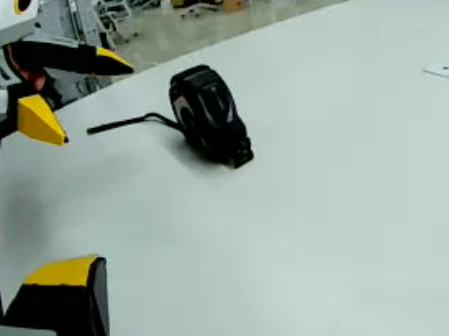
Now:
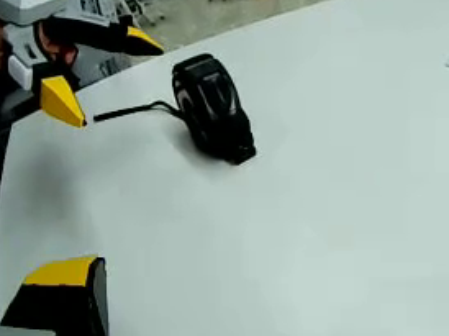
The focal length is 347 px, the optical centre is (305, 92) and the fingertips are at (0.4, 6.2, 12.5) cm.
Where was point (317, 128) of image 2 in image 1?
[309, 133]
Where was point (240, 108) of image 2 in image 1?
[236, 116]
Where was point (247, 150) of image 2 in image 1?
[246, 153]
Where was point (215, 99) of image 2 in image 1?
[214, 106]
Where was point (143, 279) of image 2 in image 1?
[140, 285]
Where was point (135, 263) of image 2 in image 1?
[133, 269]
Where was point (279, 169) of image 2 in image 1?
[274, 175]
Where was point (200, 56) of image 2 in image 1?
[197, 67]
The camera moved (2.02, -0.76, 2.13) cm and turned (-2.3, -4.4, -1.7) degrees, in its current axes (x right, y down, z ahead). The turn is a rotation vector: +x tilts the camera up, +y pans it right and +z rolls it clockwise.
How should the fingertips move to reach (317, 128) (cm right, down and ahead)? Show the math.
Same point in image 1: (309, 133)
Lens distortion: small
Corrected for the turn = (309, 133) rotated by (2.3, 4.4, 1.7) degrees = (335, 120)
Parallax in x = 335 − 317 = 18 px
Pixels from centre = 335 − 305 = 30 px
Depth = (focal length × move right − pixels from centre × move ahead) / parallax = (347 × 2.02 − 30 × 2.13) / 18 = (700.94 − 63.9) / 18 = 637.04 / 18 = 35.4 cm
Right of the camera = (x − centre x) × depth / focal length = (317 − 305) × 35.4 / 347 = 1.2 cm
Down from the camera = (y − centre y) × depth / focal length = (128 − 92) × 35.4 / 347 = 3.7 cm
Offset = (right, down, depth) − fingertips = (1.2, 3.7, 35.4) − (0.4, 6.2, 12.5) = (0.8, -2.5, 22.9) cm
Between the fingers? no
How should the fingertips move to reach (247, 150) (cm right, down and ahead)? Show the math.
Same point in image 1: (246, 153)
Lens distortion: small
Corrected for the turn = (246, 153) rotated by (2.3, 4.4, 1.7) degrees = (272, 137)
Parallax in x = 272 − 247 = 25 px
Pixels from centre = 272 − 305 = -33 px
Depth = (focal length × move right − pixels from centre × move ahead) / parallax = (347 × 2.02 − (-33) × 2.13) / 25 = (700.94 − (-70.29)) / 25 = 771.23 / 25 = 30.8 cm
Right of the camera ≈ -5.3 cm
Down from the camera ≈ 5.2 cm
Offset = (right, down, depth) − fingertips = (-5.3, 5.2, 30.8) − (0.4, 6.2, 12.5) = (-5.7, -1.0, 18.3) cm
Between the fingers? no
